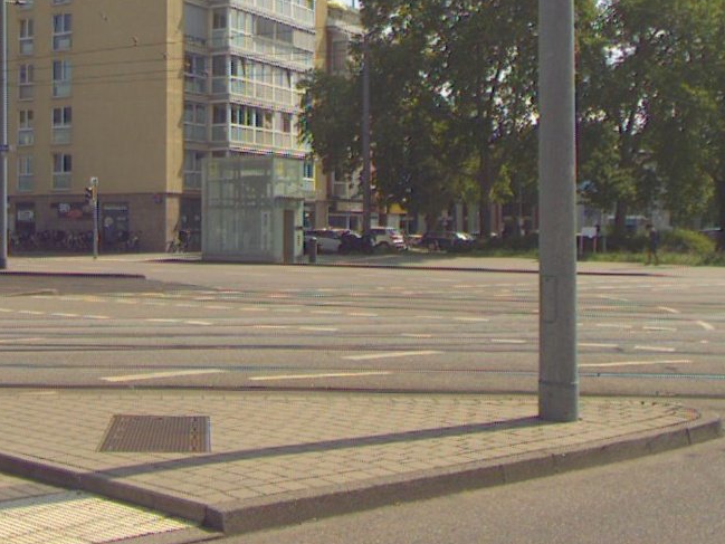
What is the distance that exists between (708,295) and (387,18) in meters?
44.8

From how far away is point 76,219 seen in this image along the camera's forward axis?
2479 inches

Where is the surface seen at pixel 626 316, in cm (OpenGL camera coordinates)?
(371, -60, -1743)

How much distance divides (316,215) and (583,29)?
84.7 ft

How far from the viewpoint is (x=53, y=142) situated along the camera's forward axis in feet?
208

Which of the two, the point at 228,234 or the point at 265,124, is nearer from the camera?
the point at 228,234

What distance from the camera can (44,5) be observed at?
2494 inches

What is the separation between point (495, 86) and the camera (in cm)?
5983

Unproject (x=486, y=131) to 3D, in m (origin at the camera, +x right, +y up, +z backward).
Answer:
(6.25, 7.19, -60.90)

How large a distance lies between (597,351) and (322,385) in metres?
4.87

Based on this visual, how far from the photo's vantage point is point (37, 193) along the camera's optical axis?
6418cm

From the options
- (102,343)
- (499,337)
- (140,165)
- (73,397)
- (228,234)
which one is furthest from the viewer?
(140,165)

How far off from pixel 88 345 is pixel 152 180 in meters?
49.8

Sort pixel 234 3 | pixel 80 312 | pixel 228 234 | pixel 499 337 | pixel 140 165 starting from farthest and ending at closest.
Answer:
pixel 234 3, pixel 140 165, pixel 228 234, pixel 80 312, pixel 499 337

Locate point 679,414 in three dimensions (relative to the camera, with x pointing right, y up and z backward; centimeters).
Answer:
(206, -91, -815)

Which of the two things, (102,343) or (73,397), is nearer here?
(73,397)

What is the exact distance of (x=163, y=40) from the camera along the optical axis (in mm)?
60404

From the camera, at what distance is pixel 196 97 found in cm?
6463

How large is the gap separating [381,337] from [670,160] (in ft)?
168

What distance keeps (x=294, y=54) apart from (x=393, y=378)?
63.7 meters

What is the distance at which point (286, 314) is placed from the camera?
16.7m

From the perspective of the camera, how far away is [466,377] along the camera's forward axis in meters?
10.4
